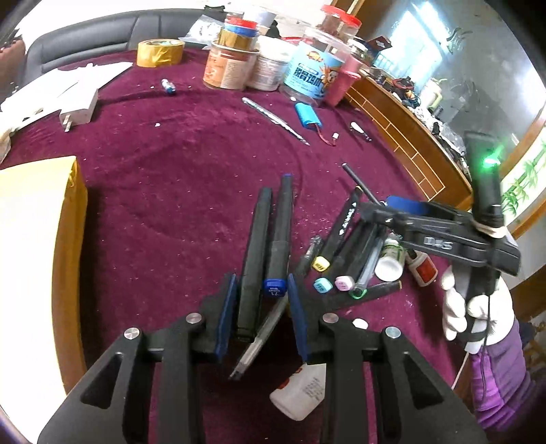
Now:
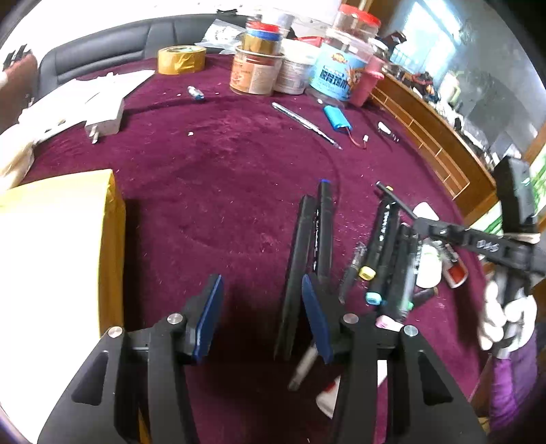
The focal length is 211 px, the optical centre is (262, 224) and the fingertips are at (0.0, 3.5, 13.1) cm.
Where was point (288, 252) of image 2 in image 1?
[244, 242]
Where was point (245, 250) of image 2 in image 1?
[198, 239]
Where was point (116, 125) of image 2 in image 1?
[88, 115]
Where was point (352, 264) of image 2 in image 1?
[306, 255]
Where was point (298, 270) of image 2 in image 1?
[253, 261]
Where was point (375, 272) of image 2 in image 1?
[330, 263]
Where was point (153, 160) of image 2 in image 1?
[118, 150]
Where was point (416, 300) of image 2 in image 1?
[373, 291]
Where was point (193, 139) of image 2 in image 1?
[158, 130]
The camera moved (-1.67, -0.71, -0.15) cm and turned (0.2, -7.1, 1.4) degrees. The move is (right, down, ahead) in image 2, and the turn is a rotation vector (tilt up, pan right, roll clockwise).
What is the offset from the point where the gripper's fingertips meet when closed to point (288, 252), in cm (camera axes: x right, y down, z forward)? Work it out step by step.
Match in image 1: (244, 242)
Lens distortion: too large to triangulate
Estimated depth: about 17.8 cm
Right of the camera = (x - centre x) * depth / focal length = (288 - 262) * 17.8 / 211 = 2.2 cm
Down from the camera = (y - centre y) * depth / focal length = (252 - 224) * 17.8 / 211 = 2.4 cm
Offset = (right, down, depth) - fingertips = (2.2, 2.4, 17.8) - (0.0, 3.5, 13.1) = (2.2, -1.1, 4.7) cm
Is that point where the fingertips would close? no
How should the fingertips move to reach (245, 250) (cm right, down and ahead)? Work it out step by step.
Match in image 1: (198, 239)
Lens distortion: too large to triangulate
Estimated depth: about 17.0 cm
Right of the camera = (x - centre x) * depth / focal length = (245 - 262) * 17.0 / 211 = -1.4 cm
Down from the camera = (y - centre y) * depth / focal length = (250 - 224) * 17.0 / 211 = 2.1 cm
Offset = (right, down, depth) - fingertips = (-1.4, 2.1, 17.0) - (0.0, 3.5, 13.1) = (-1.4, -1.4, 3.9) cm
Is that point where the fingertips would close? no
